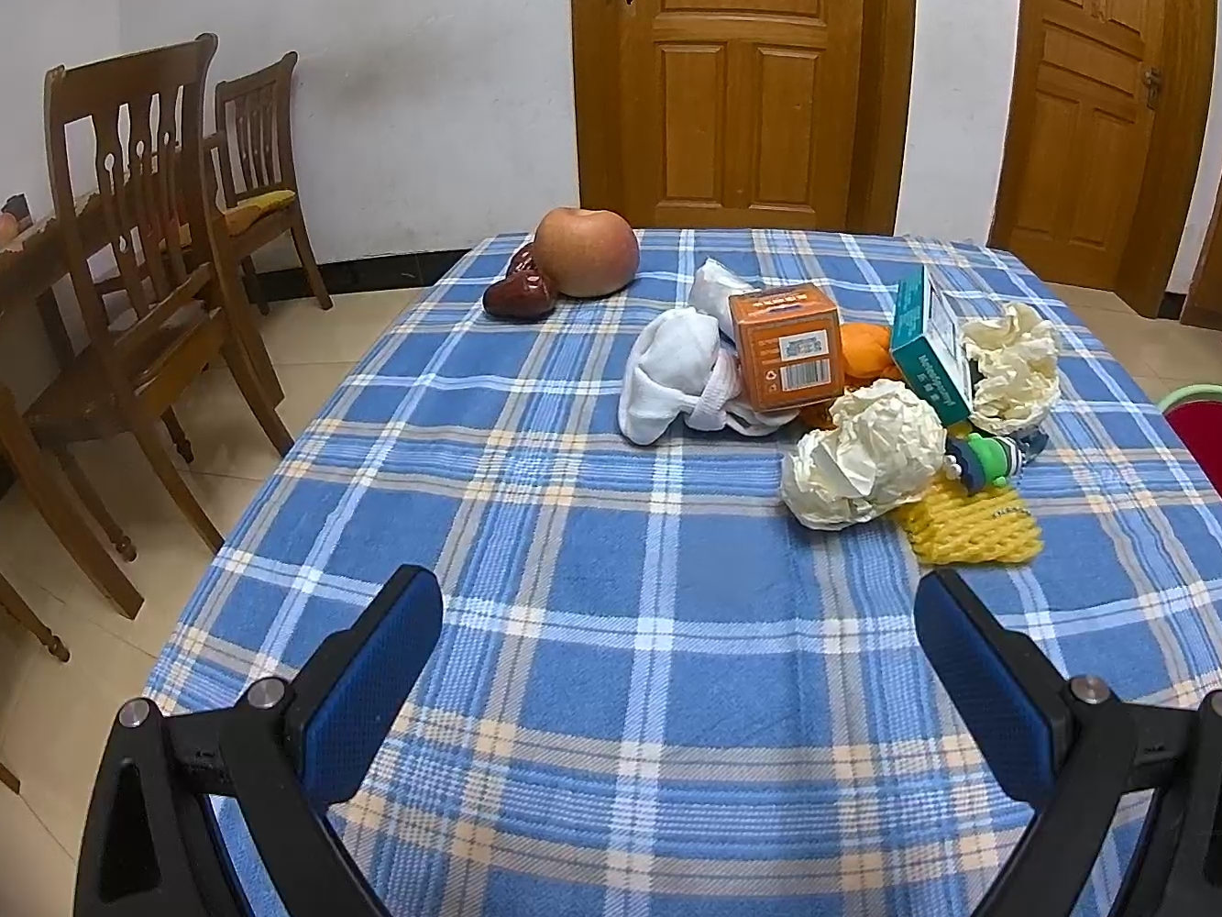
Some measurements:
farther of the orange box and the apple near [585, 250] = apple
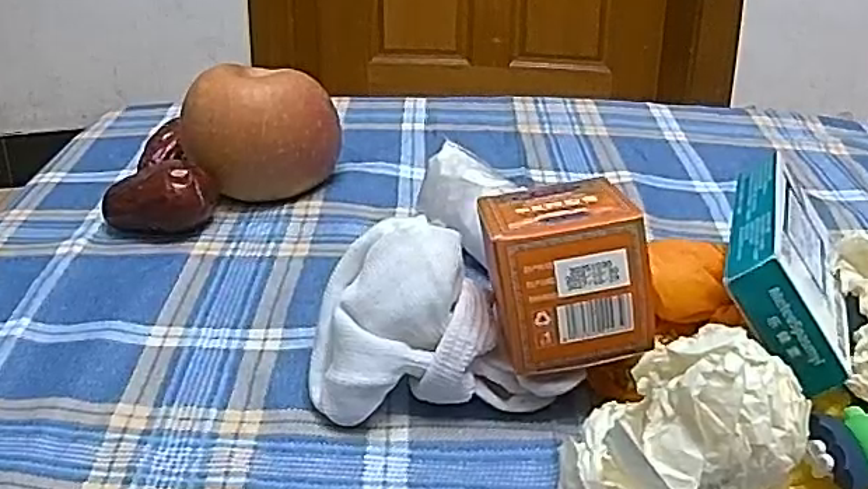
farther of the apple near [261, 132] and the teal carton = apple
